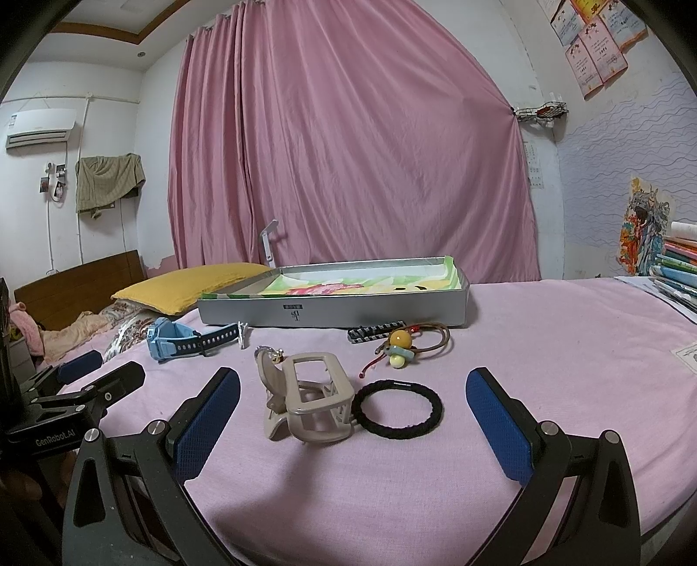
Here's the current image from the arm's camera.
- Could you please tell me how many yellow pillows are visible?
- There is one yellow pillow visible.
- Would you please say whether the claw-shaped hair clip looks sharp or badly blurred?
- The hair clip looks reasonably sharp rather than badly blurred.
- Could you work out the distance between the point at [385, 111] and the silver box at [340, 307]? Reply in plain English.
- Somewhere around 1.394 m.
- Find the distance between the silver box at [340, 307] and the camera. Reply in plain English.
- Somewhere near 0.269 m.
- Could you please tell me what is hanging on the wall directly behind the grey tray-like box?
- A pink curtain
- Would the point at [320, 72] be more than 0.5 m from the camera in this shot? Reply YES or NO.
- YES
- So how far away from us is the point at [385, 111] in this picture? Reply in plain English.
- Its depth is about 1.207 m.
